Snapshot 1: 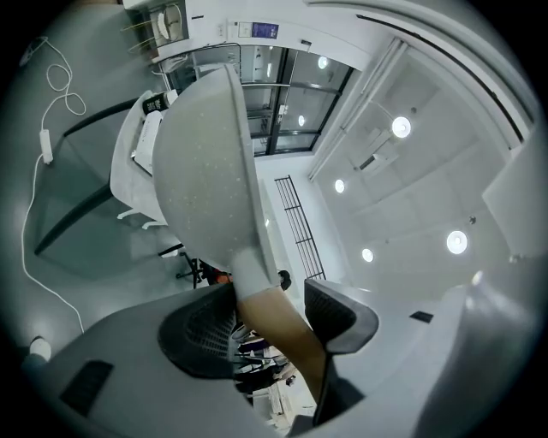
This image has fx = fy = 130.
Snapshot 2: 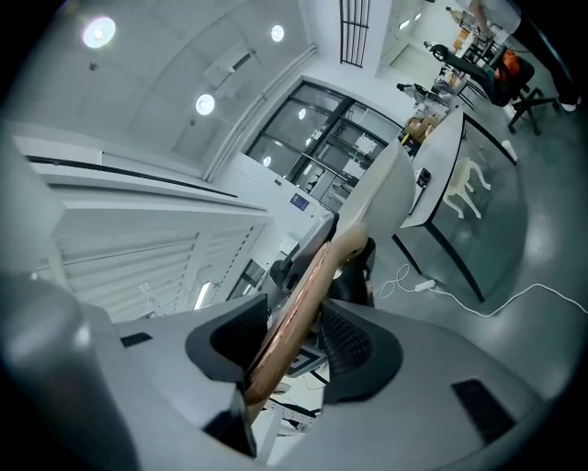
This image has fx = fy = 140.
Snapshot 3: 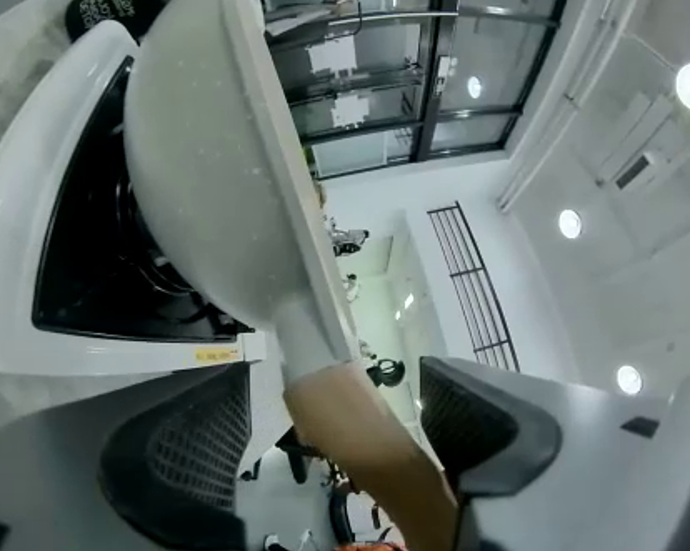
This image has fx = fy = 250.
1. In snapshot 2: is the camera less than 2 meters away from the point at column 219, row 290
nope
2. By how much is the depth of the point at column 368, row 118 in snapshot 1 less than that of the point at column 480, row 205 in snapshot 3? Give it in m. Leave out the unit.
2.14
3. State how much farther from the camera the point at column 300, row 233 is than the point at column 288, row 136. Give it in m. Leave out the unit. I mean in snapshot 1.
1.10
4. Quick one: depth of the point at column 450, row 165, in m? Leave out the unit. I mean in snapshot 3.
3.80
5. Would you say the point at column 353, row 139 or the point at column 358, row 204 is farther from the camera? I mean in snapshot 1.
point at column 358, row 204
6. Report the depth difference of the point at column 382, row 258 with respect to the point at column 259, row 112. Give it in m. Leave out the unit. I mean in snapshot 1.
1.05
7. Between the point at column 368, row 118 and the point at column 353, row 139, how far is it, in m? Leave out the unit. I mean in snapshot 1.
0.94
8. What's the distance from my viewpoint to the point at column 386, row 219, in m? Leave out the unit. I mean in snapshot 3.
5.01
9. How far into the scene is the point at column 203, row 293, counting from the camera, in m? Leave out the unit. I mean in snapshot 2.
2.28
